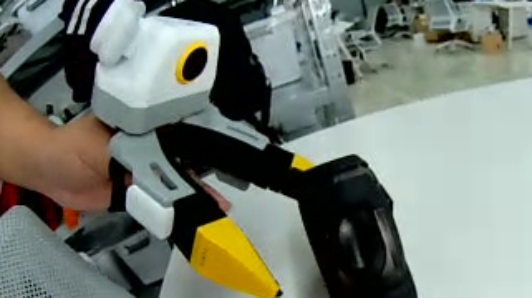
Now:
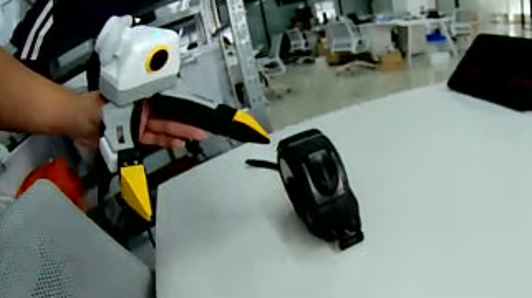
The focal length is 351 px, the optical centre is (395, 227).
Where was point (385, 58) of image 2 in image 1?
[485, 39]
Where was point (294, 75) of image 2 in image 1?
[390, 49]
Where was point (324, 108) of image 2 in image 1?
[420, 90]
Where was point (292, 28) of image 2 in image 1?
[389, 3]
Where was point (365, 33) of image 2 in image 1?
[465, 12]
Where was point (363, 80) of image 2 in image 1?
[462, 60]
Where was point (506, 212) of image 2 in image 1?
out of view
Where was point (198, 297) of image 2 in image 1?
out of view
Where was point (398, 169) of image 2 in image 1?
[493, 213]
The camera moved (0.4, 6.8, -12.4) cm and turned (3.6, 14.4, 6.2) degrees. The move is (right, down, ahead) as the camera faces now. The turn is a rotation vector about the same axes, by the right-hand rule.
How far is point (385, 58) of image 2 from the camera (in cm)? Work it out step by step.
Same point in image 1: (485, 39)
Lens distortion: too large to triangulate
Depth by eye ≈ 396.9 cm
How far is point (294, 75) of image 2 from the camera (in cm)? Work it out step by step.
Same point in image 1: (390, 49)
Lens distortion: too large to triangulate
Depth by eye ≈ 420.0 cm
